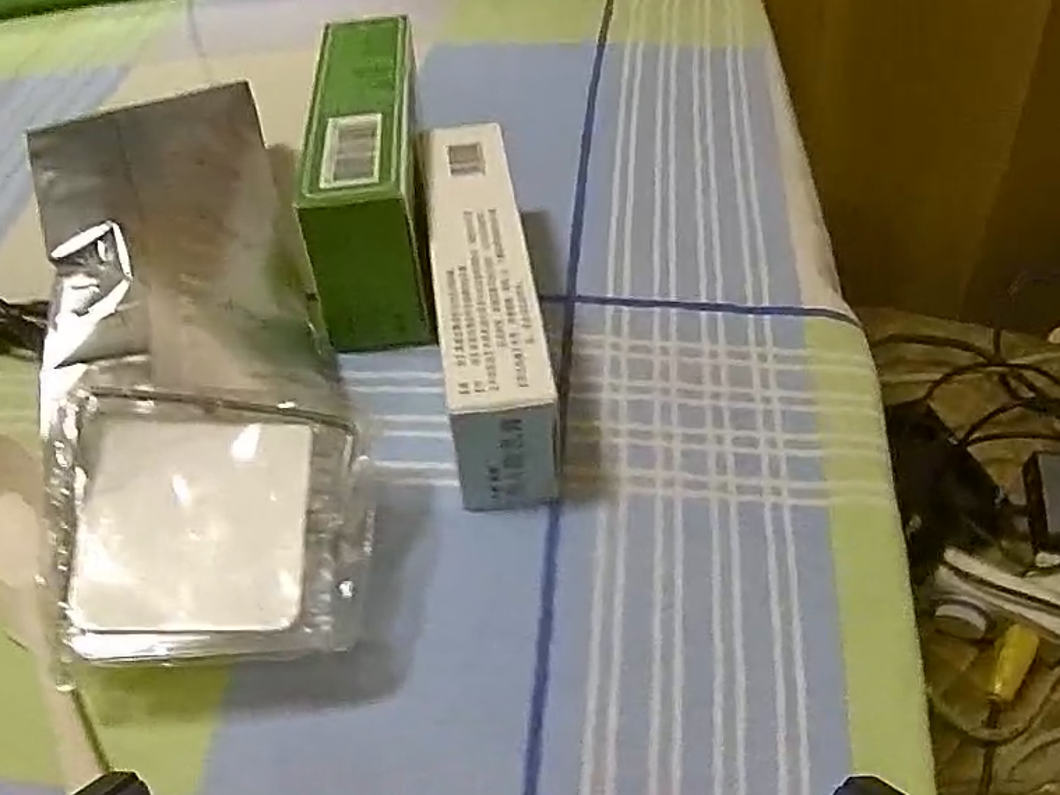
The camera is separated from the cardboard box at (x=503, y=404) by 25 cm.
